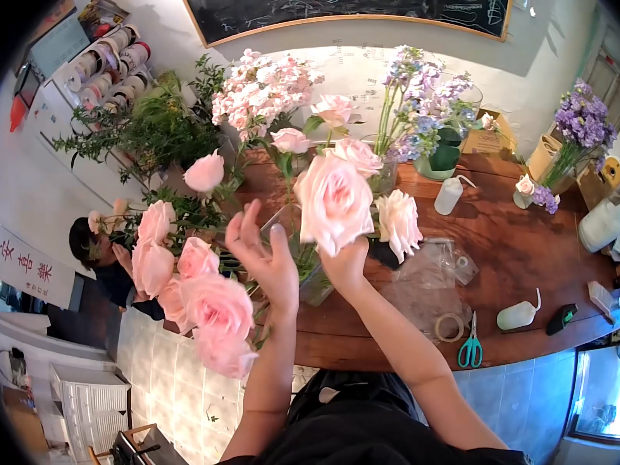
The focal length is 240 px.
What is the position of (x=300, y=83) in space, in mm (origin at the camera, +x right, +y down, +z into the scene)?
(-37, -459, 629)

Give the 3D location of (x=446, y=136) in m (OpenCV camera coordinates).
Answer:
(0.444, -0.326, 0.651)

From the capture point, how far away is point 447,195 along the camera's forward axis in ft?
2.219

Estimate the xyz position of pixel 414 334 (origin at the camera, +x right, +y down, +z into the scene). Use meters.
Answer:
(0.159, 0.158, 0.319)

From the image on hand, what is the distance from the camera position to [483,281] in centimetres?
61.6

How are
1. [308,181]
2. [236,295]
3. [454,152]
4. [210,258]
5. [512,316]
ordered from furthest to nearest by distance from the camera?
[454,152], [512,316], [210,258], [308,181], [236,295]

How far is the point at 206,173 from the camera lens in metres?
0.299

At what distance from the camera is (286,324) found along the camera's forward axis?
1.025ft

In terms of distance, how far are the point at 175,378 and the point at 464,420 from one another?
2099 millimetres

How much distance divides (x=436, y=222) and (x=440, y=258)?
0.446 feet

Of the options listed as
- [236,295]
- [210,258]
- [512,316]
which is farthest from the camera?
[512,316]

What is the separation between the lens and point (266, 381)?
0.317 meters

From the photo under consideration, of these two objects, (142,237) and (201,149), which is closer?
(142,237)

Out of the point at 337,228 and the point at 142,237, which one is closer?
the point at 337,228

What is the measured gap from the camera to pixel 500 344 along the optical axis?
0.487 metres

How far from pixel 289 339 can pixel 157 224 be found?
253mm

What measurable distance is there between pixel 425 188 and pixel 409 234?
0.670 m

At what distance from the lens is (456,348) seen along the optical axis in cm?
54.5

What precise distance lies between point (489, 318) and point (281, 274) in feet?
2.263

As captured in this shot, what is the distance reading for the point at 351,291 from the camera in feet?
1.108

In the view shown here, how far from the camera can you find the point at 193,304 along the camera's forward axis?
20.3 centimetres

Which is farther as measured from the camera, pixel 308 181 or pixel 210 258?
pixel 210 258

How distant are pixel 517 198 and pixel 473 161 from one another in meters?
0.252
